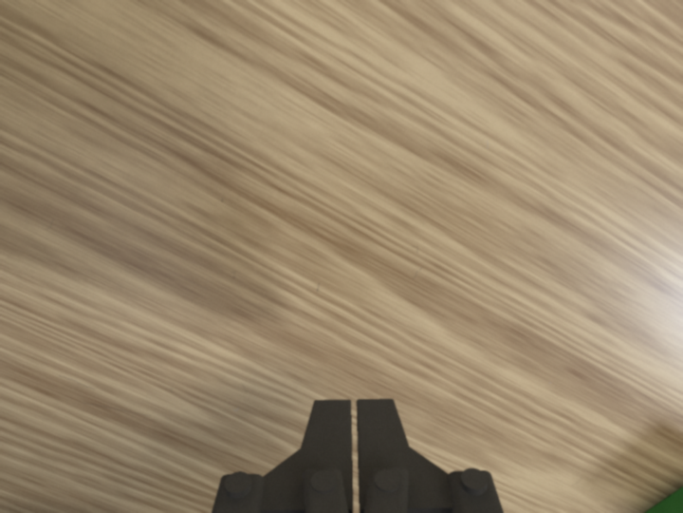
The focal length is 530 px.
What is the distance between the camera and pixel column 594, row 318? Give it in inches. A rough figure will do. The depth is 5 inches.
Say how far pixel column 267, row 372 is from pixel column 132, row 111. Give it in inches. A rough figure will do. 3 inches or so.
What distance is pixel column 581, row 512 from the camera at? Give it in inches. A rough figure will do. Its depth is about 7 inches.
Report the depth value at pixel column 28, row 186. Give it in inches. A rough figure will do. About 5 inches from the camera.
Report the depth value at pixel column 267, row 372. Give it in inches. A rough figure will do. The camera is 6 inches from pixel column 267, row 372.
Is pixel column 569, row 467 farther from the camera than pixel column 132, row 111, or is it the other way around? I think pixel column 569, row 467.
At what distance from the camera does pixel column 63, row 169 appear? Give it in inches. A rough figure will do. About 5 inches.
